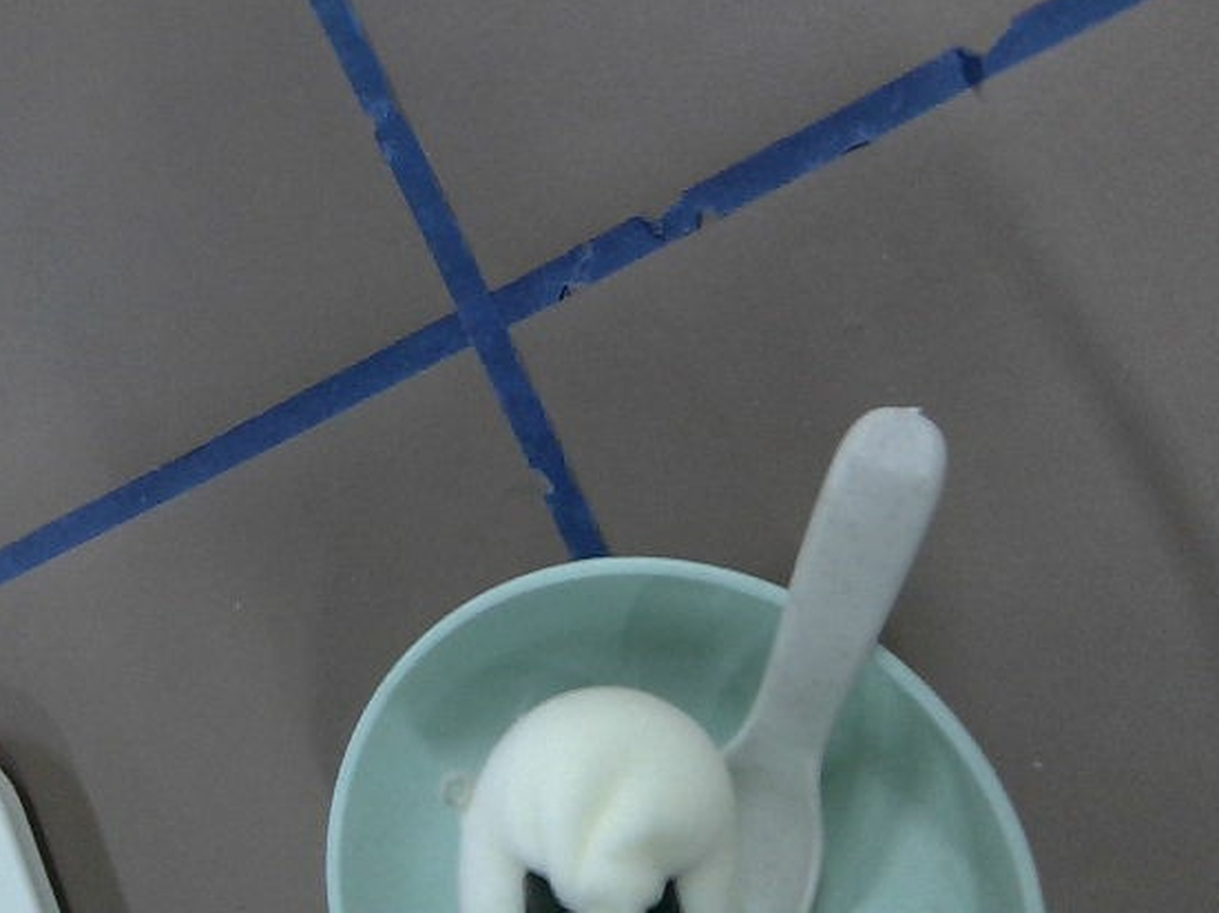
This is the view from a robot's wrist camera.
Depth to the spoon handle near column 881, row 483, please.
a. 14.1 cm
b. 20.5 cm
b
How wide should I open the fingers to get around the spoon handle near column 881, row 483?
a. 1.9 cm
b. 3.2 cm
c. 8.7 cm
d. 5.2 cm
a
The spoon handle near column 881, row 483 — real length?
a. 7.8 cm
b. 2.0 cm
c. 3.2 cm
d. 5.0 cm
a
